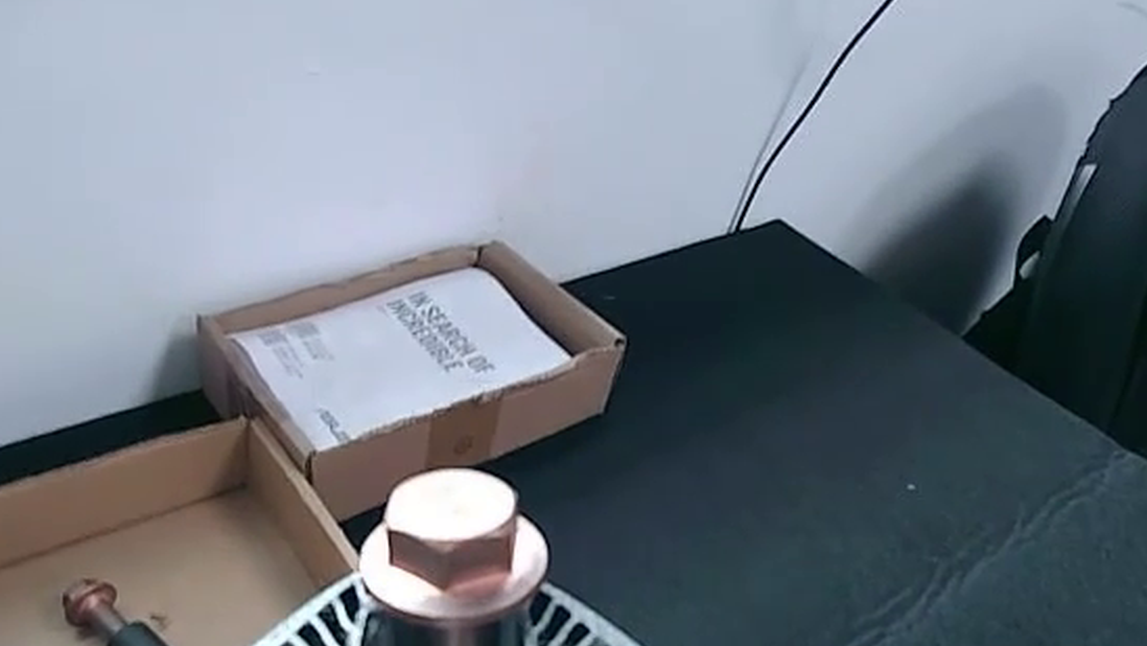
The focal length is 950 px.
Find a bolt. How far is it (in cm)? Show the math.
Position in the image: (450, 519)
Edges: (385, 528), (517, 528)
Size in the image = 517 − 385 = 132 px
Real size ≈ 1.6 cm
Depth = focal length × real size ÷ size in the image = 950 × 1.6 ÷ 132 = 11.5 cm
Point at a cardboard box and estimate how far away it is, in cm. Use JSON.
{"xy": [473, 431], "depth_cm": 48.4}
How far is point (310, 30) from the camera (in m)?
0.423
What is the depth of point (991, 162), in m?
0.915
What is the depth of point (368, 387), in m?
0.458
